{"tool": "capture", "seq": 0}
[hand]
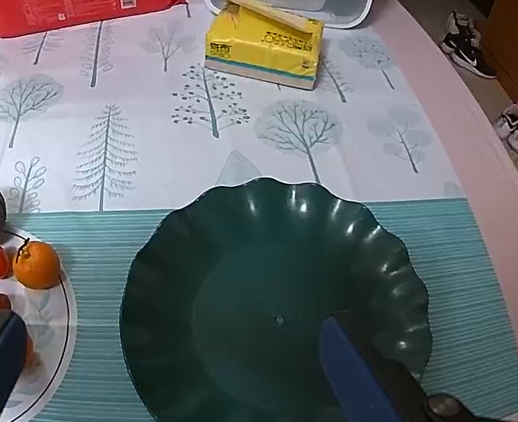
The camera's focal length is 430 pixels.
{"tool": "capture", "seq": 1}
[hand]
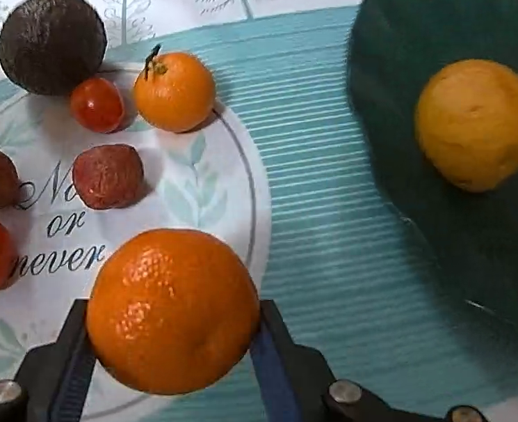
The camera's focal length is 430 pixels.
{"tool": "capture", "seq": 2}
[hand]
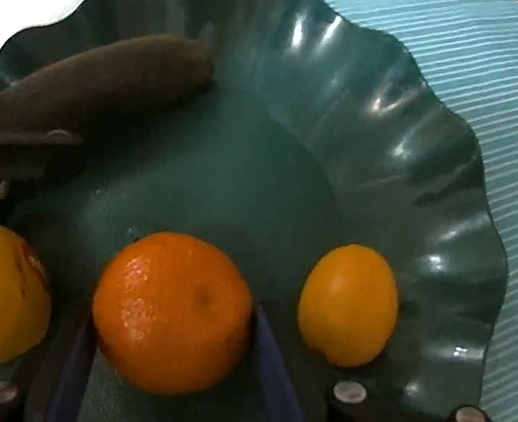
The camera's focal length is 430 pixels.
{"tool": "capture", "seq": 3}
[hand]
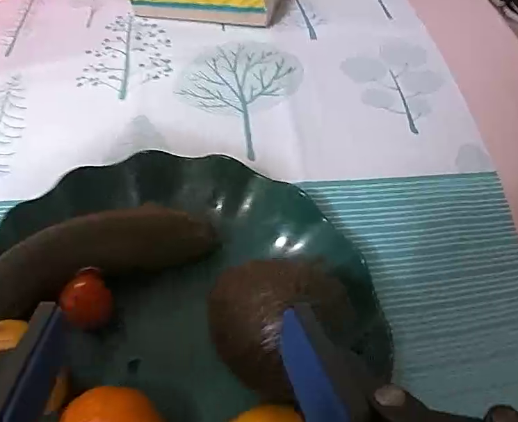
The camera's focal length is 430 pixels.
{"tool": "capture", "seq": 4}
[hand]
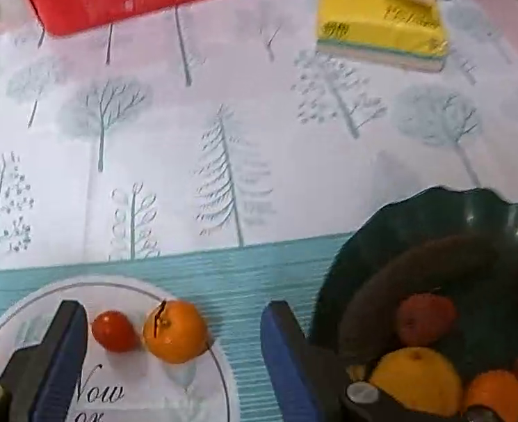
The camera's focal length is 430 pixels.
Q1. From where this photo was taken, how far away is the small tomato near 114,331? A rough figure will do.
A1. Close to 25 cm.

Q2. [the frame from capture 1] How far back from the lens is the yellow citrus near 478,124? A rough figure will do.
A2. Its depth is about 14 cm.

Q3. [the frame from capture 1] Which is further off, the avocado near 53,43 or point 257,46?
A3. Point 257,46 is the more distant one.

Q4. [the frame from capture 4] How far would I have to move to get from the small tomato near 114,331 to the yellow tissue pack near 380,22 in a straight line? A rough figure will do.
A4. I get 35 cm.

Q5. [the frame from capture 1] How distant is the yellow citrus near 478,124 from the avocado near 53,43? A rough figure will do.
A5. About 20 cm.

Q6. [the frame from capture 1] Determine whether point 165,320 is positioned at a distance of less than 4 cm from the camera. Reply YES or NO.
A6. NO

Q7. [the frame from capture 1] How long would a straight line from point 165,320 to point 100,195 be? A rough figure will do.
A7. About 9 cm, straight-line.

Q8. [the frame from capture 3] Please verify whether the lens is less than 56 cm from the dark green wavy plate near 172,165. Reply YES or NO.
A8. YES

